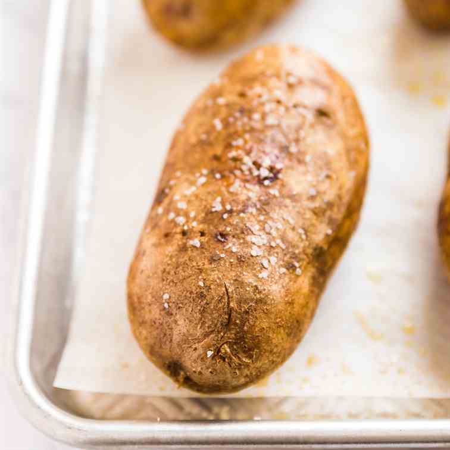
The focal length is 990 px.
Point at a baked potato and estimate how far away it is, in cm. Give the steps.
Position in the image: (249, 221)
Opposite edges: (187, 385), (311, 54)
Span in the image = √((311 − 187)² + (385 − 54)²) = 353 px
True span ≈ 11.5 cm
Distance from the camera = focal length × true span / span in the image = 990 × 11.5 / 353 = 32.3 cm
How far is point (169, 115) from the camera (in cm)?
40.1
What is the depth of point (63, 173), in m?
0.382
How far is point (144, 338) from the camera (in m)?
0.321
